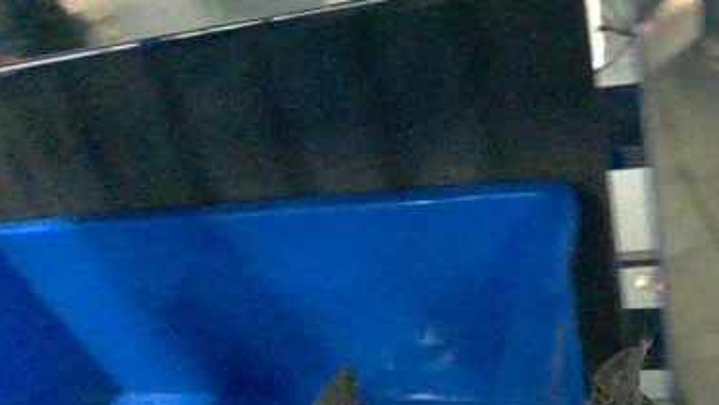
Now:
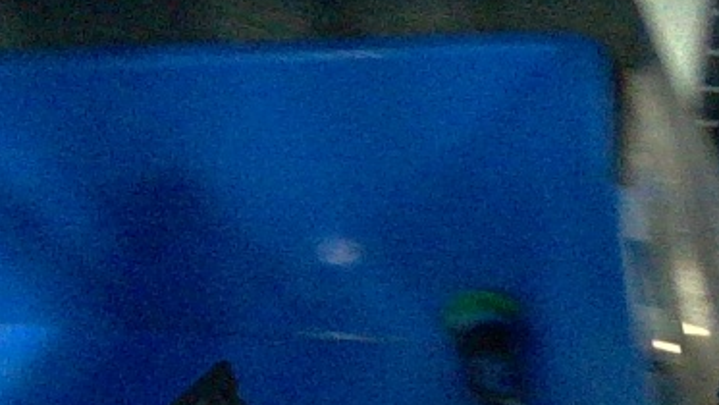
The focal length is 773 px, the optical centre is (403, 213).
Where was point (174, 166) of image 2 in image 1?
[293, 281]
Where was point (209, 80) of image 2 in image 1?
[314, 224]
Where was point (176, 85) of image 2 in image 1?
[292, 228]
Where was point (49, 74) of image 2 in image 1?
[209, 223]
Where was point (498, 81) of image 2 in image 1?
[507, 220]
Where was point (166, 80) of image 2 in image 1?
[286, 225]
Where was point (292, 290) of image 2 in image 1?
[380, 366]
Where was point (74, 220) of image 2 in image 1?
[225, 319]
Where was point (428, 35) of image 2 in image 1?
[459, 189]
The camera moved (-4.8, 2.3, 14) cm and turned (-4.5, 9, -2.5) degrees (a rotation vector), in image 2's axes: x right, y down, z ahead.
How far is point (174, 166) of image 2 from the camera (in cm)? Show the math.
Match in image 1: (293, 281)
Lens distortion: small
Without the rotation = (293, 281) rotated by (4.5, -9, 2.5) degrees = (164, 214)
Disparity in y = 214 - 166 = 48 px
Pixels from centre = 214 - 213 = 1 px
Depth = (focal length · move down - pixels from centre · move ahead) / disparity = (773 · 2.3 - 1 · 14) / 48 = (1777.9 - 14) / 48 = 1763.9 / 48 = 36.7 cm
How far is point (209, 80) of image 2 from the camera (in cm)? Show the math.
Match in image 1: (314, 224)
Lens distortion: small
Without the rotation = (314, 224) rotated by (4.5, -9, 2.5) degrees = (188, 156)
Disparity in y = 156 - 80 = 76 px
Pixels from centre = 156 - 213 = -57 px
Depth = (focal length · move down - pixels from centre · move ahead) / disparity = (773 · 2.3 - (-57) · 14) / 76 = (1777.9 - (-798)) / 76 = 2575.9 / 76 = 33.9 cm
